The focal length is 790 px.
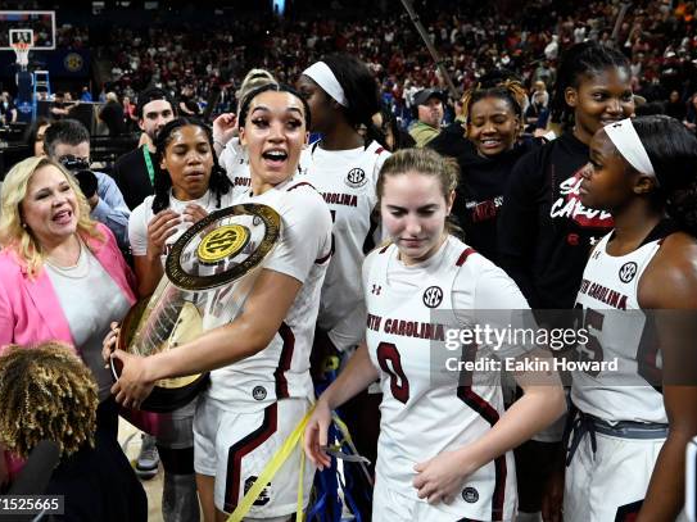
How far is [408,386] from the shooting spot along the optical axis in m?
2.04

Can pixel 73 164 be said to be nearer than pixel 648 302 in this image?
No

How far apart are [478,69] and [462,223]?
61.7ft

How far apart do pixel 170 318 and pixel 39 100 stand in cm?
1822

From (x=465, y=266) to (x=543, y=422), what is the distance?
0.43 metres

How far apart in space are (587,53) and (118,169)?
2.95 m

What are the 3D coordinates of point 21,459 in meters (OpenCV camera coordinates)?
(-0.86, 0.52, 2.09)

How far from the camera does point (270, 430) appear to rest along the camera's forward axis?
2.22m

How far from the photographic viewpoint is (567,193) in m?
2.50

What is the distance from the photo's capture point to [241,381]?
88.3 inches

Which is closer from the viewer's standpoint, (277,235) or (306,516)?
(277,235)

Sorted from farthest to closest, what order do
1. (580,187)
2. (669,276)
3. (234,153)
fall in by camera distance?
1. (234,153)
2. (580,187)
3. (669,276)

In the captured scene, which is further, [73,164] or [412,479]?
[73,164]

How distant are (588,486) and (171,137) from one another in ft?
6.53

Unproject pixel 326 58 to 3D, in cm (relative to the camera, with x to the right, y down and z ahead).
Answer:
(-8, -77, 302)

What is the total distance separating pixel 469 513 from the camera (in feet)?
6.39

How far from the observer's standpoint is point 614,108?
2551 millimetres

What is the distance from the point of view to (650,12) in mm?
18388

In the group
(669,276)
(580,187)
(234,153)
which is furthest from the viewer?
(234,153)

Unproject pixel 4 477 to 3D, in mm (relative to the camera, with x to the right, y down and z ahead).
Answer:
(-1010, 637, 2331)

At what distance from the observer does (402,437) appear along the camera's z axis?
205 centimetres

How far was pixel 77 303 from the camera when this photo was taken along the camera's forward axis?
2.50 metres

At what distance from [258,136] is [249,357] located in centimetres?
64
